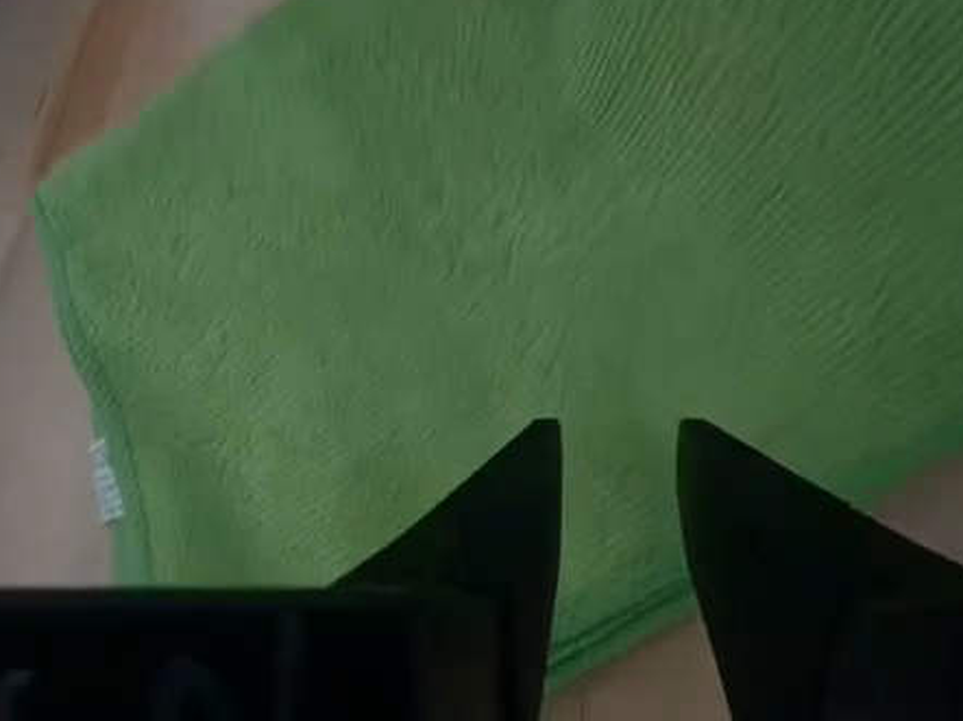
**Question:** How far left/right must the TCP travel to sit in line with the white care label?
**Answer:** Left 127 mm.

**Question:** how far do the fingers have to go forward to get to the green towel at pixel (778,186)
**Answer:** 55 mm.

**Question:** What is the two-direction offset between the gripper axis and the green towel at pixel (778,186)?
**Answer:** Right 35 mm; up 34 mm.

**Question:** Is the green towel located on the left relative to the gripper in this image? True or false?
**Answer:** False.

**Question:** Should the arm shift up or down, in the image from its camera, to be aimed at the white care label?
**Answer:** Down.

